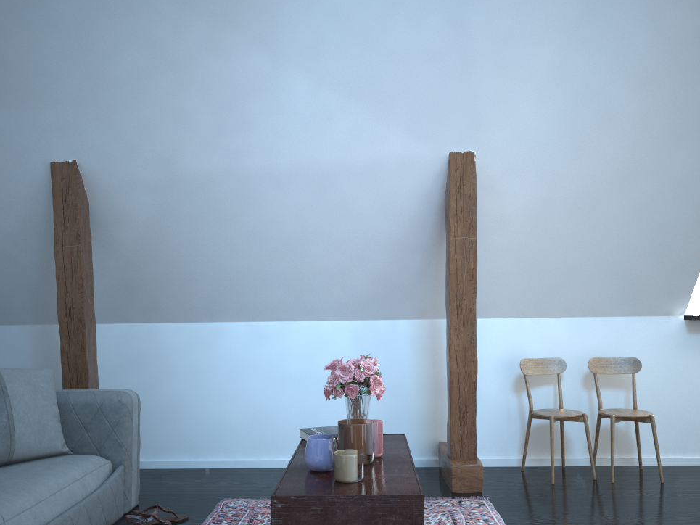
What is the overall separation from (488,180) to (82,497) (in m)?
2.58

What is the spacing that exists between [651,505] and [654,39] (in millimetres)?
2329

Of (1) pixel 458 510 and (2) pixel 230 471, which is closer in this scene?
(1) pixel 458 510

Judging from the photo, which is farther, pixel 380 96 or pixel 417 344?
pixel 417 344

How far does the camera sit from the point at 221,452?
4.21 meters

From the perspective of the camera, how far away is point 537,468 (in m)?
4.07

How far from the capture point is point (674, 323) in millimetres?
4192

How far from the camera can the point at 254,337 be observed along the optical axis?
426 cm

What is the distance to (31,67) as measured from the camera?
10.8 feet

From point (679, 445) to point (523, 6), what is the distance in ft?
9.56

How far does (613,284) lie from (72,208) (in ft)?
10.7

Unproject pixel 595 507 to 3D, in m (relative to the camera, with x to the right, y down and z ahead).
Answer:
(1.24, 1.24, 3.25)

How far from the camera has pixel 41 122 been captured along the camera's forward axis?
11.3ft

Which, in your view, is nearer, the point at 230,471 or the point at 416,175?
the point at 416,175

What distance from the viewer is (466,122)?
3.43 m

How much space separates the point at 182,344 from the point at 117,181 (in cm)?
120

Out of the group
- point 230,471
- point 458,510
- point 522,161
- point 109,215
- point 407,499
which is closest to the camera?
point 407,499

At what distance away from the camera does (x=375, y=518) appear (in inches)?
70.0

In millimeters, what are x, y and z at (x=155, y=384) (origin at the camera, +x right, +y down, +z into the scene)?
(-1290, 811, 4259)

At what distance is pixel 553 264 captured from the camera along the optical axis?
3.96 meters

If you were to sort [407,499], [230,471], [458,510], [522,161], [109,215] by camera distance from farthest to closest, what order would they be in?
[230,471]
[109,215]
[522,161]
[458,510]
[407,499]

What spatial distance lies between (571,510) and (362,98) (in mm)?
2341

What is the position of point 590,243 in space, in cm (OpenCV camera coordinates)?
(145, -12, 387)
